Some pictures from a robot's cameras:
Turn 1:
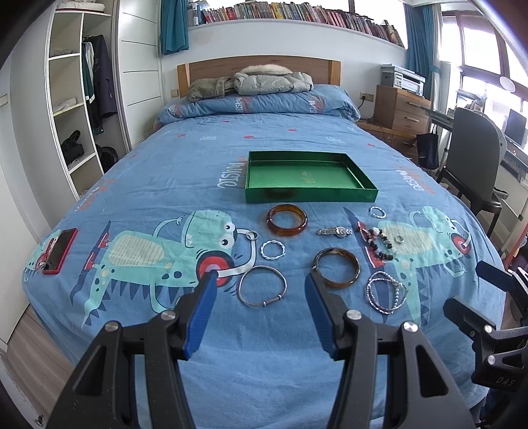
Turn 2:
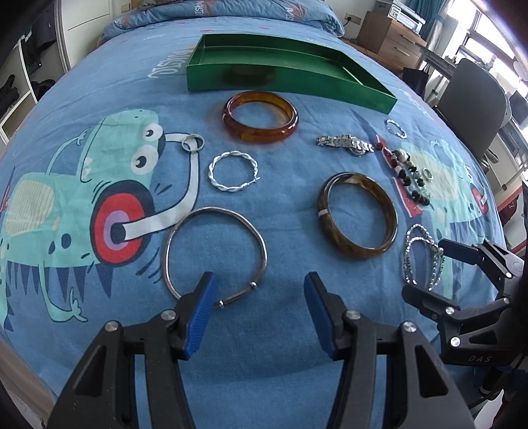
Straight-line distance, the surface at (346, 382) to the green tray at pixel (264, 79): 26.4 cm.
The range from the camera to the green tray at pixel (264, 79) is 19.4 cm.
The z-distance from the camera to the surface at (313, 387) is 10.5 cm.
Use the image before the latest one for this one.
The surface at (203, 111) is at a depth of 130.7 cm.
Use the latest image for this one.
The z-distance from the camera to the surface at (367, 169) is 17.8 cm.
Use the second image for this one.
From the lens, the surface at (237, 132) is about 17.1 cm away.
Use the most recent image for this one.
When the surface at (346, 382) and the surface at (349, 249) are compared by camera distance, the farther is the surface at (349, 249).
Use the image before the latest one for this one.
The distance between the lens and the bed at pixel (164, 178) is 53.8 cm.
